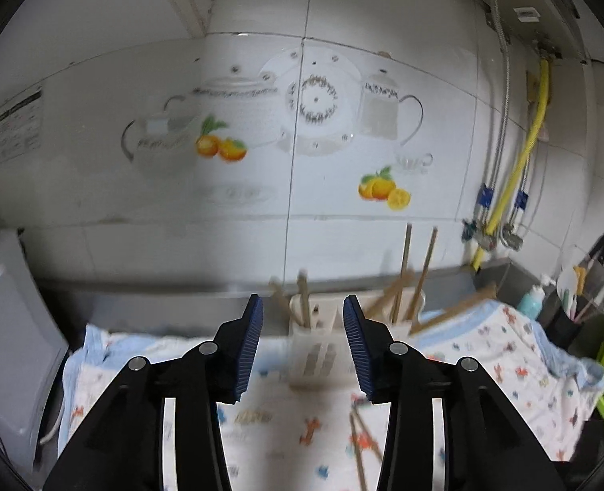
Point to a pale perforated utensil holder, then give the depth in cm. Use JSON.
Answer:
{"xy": [314, 352], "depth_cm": 28.3}

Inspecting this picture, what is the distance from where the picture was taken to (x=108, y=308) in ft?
1.019

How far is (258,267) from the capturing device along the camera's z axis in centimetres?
37.1

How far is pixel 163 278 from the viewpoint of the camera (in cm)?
34.2

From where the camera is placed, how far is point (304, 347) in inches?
10.99

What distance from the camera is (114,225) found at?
11.21 inches

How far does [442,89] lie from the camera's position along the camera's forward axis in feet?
0.965

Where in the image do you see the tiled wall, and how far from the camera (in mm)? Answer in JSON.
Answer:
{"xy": [141, 101], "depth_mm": 221}

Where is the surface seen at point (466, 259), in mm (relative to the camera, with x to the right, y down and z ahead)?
(387, 36, 487)

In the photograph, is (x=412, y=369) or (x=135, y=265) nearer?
(x=412, y=369)

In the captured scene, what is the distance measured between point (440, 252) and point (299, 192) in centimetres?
32.6

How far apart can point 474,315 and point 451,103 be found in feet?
1.604

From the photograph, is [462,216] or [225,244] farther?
[462,216]

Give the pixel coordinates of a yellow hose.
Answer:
(536, 121)

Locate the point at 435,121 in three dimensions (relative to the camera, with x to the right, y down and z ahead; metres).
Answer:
(0.217, -0.200, 0.319)

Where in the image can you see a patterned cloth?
[520,364]

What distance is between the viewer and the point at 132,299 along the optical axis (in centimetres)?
31.4

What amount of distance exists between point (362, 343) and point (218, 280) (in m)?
0.322

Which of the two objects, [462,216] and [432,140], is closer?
[432,140]

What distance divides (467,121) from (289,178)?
34.5cm

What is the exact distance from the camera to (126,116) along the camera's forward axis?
0.224 meters
